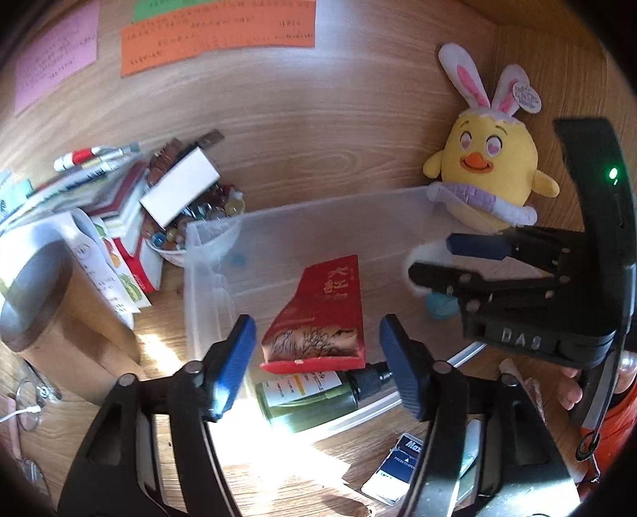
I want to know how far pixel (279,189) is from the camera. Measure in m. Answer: 0.301
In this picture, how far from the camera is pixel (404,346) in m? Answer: 0.086
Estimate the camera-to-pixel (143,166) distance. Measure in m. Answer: 0.186
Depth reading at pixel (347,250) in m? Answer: 0.252
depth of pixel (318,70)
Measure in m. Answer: 0.216
